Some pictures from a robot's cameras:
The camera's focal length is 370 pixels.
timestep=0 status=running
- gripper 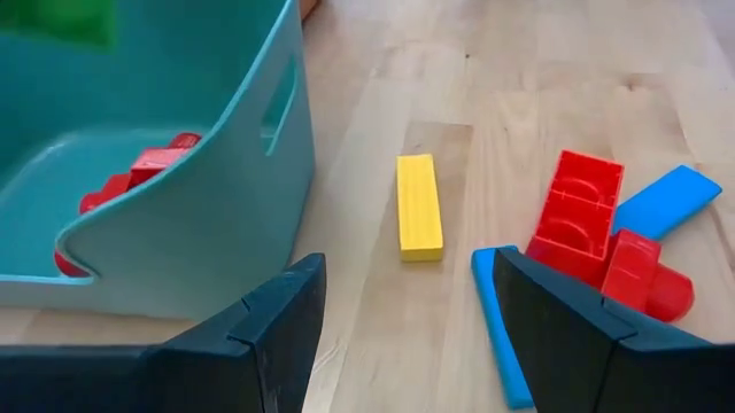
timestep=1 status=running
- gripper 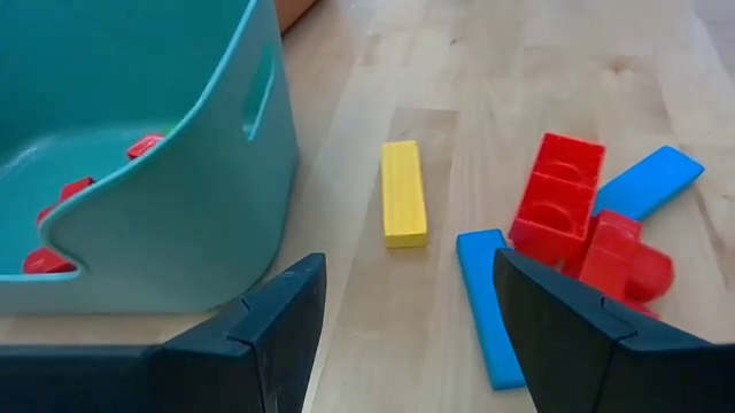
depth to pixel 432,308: 192 millimetres
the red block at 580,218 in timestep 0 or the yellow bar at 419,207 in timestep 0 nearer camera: the red block
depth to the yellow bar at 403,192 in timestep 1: 220 millimetres
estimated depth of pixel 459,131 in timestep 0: 273 millimetres
